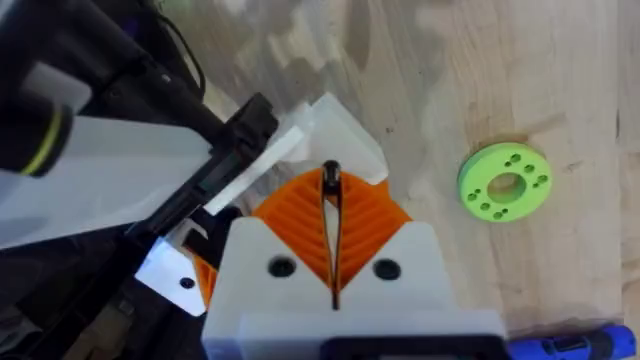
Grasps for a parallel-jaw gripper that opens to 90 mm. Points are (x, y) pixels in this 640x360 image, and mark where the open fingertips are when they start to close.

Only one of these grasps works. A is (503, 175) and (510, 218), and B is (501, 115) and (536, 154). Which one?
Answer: A

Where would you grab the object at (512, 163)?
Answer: [[479, 140], [500, 177]]

